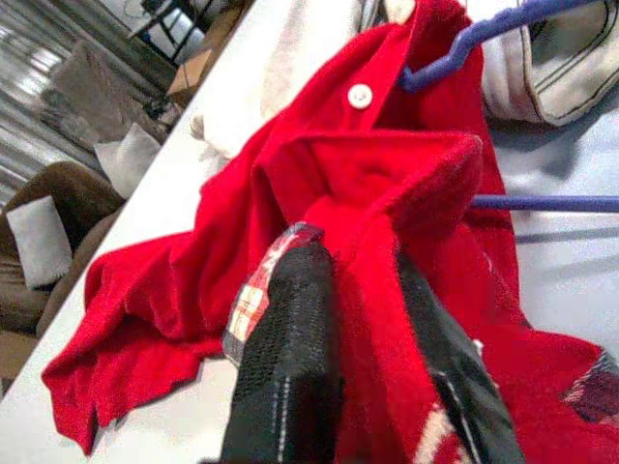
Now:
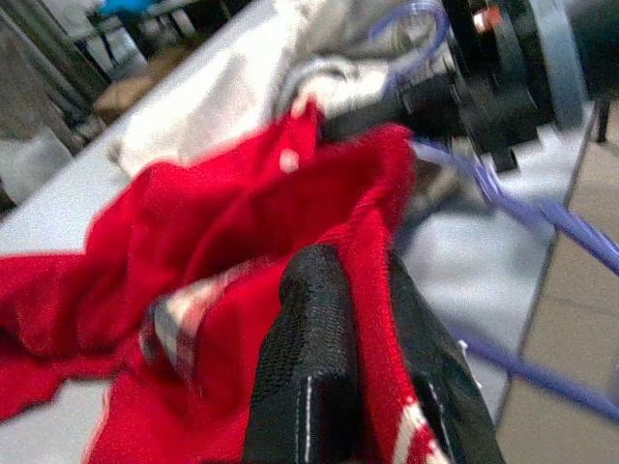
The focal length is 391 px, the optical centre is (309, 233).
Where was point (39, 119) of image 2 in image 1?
[126, 117]
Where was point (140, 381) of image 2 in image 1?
hidden
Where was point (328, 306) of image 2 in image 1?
on the gripper
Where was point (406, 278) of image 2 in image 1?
on the gripper
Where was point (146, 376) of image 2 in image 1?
hidden
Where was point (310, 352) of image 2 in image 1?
on the gripper
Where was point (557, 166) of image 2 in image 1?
out of view
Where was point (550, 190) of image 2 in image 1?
out of view
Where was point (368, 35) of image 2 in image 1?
out of view
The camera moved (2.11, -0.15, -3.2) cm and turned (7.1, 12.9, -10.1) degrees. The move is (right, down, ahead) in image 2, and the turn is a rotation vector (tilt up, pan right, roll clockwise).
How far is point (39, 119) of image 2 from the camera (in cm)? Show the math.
In image 1: (126, 117)
Lens distortion: small
Without the rotation = (126, 117) rotated by (-7.1, -12.9, 10.1) degrees = (37, 115)
Shift in y = 115 - 119 = -4 px, too small to triangulate
Estimated depth ~ 106.1 cm
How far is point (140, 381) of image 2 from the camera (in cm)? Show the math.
In image 1: hidden, so can't triangulate
Estimated depth ~ 22.6 cm
